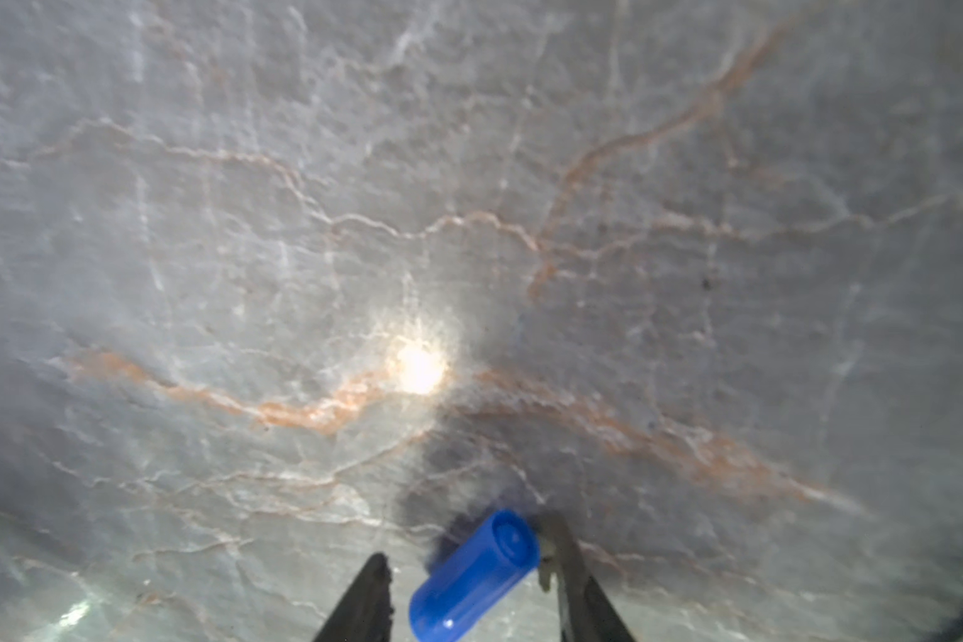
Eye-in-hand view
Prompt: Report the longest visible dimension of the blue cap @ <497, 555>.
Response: 35 mm.

